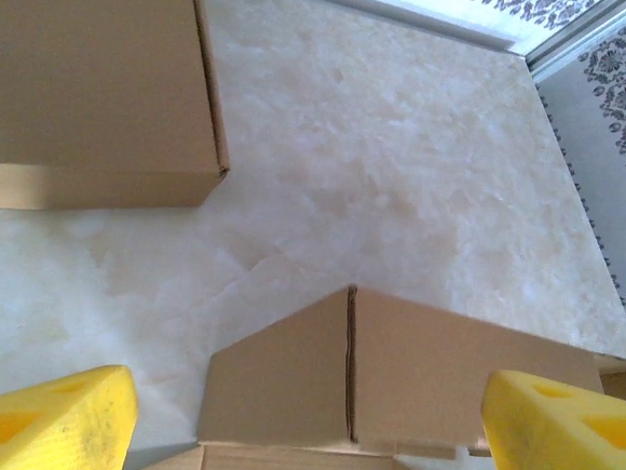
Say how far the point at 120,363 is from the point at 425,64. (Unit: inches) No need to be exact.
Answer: Looks like 17 in.
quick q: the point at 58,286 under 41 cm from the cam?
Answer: yep
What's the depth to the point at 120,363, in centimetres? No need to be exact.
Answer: Looks like 24 cm.
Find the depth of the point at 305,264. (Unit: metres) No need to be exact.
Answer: 0.32 m, roughly.
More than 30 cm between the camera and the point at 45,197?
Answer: nope
